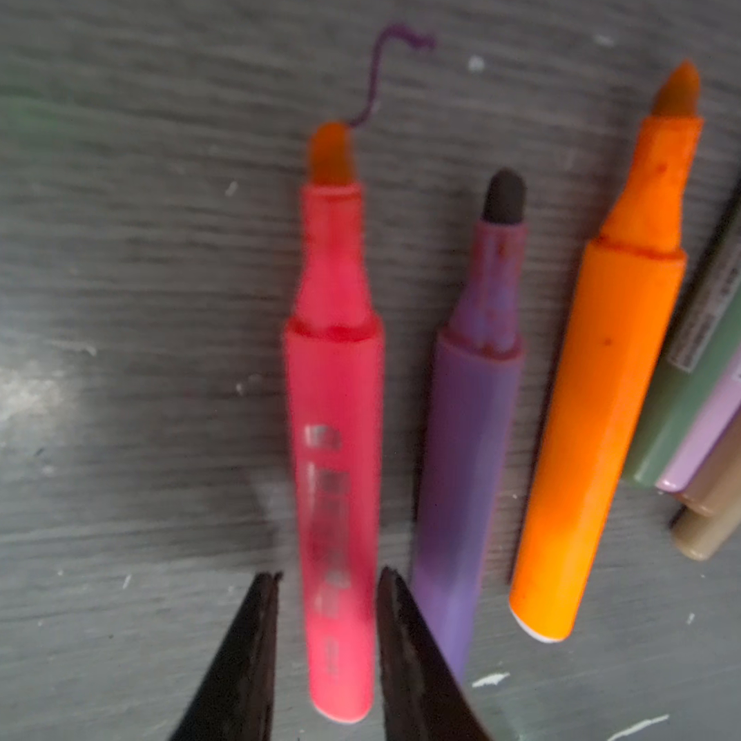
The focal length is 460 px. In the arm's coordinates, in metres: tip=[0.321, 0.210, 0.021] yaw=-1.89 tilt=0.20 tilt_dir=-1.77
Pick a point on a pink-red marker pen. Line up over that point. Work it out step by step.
Pink-red marker pen: at (335, 331)
Spot straight below the gripper: (327, 596)
Error right in the image: about 0.001 m
Error up in the image: about 0.057 m
Image right, in the arm's axes = (cos(yaw), sin(yaw)) = (cos(-1.89), sin(-1.89)) = (-0.314, -0.949)
Image up, in the arm's axes = (-sin(yaw), cos(yaw)) = (0.949, -0.314)
Move = error right * image right + error up * image up = 0.001 * (-0.314, -0.949) + 0.057 * (0.949, -0.314) = (0.054, -0.019) m
New position = tip + move = (0.321, 0.210) + (0.054, -0.019) = (0.375, 0.191) m
Length of the move = sqrt(0.054^2 + (-0.019)^2) = 0.057 m
Lined up already (within 0.02 m)? 0.057 >= 0.02, so no
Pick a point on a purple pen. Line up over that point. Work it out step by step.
Purple pen: at (478, 342)
Spot straight below the gripper: (327, 596)
Error right in the image: about 0.026 m
Error up in the image: about 0.051 m
Image right, in the arm's axes = (cos(yaw), sin(yaw)) = (cos(-1.89), sin(-1.89)) = (-0.314, -0.949)
Image up, in the arm's axes = (-sin(yaw), cos(yaw)) = (0.949, -0.314)
Move = error right * image right + error up * image up = 0.026 * (-0.314, -0.949) + 0.051 * (0.949, -0.314) = (0.040, -0.041) m
New position = tip + move = (0.321, 0.210) + (0.040, -0.041) = (0.361, 0.169) m
Length of the move = sqrt(0.040^2 + (-0.041)^2) = 0.057 m
Lined up already (within 0.02 m)? 0.057 >= 0.02, so no
